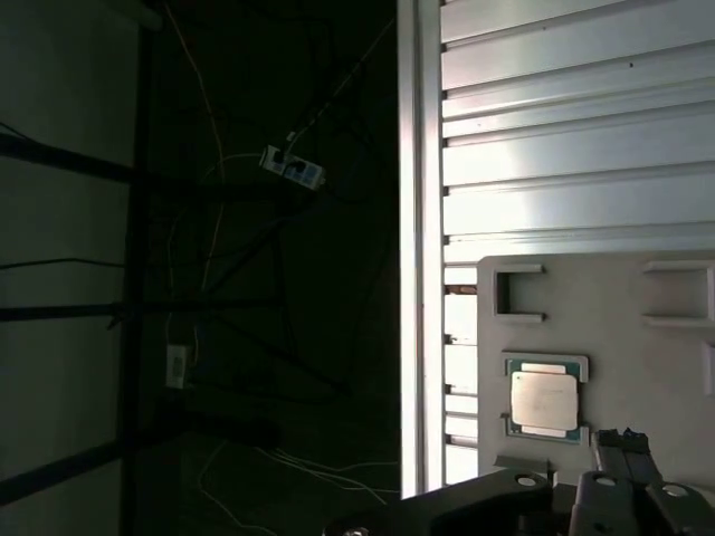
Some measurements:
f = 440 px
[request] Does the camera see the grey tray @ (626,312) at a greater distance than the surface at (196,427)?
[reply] no
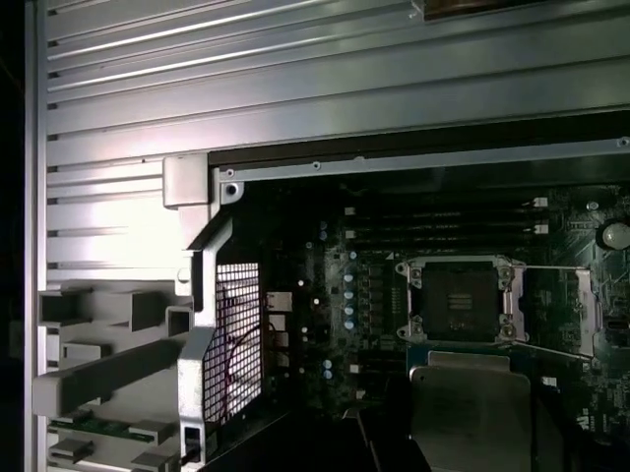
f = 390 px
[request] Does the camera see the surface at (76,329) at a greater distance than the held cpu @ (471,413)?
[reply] yes
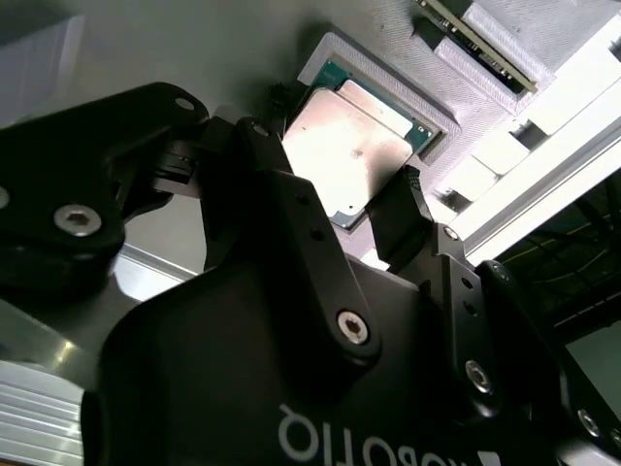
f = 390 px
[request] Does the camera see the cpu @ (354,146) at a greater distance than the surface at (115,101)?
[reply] yes
